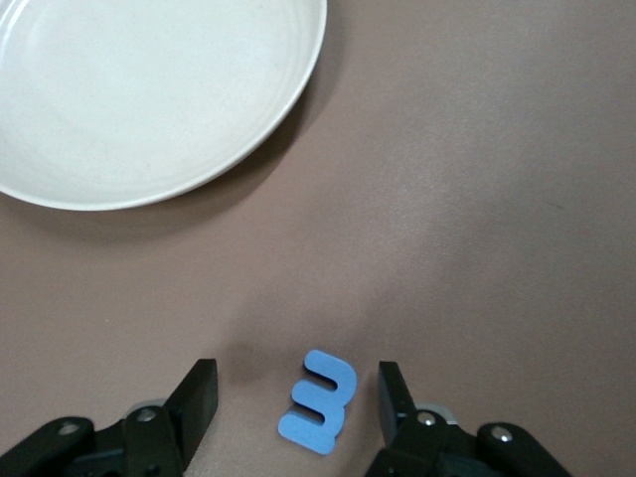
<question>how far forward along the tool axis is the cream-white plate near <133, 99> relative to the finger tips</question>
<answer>48 mm</answer>
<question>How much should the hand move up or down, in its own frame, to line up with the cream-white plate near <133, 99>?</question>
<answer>134 mm up</answer>
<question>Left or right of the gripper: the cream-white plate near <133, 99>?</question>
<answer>left</answer>
